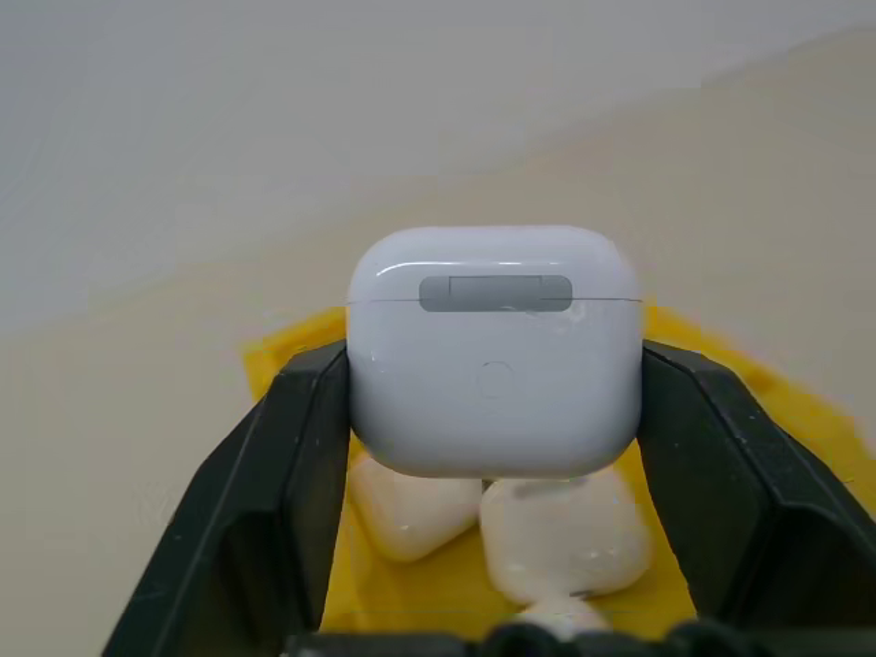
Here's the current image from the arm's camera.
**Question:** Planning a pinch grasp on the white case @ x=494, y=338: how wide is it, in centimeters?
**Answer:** 4.8

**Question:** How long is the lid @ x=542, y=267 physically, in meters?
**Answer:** 0.045

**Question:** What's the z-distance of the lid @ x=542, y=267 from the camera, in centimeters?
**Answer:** 8.6

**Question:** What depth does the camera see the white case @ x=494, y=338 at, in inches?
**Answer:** 3.4

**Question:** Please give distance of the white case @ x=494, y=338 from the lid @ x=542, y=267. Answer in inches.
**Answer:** 0.5

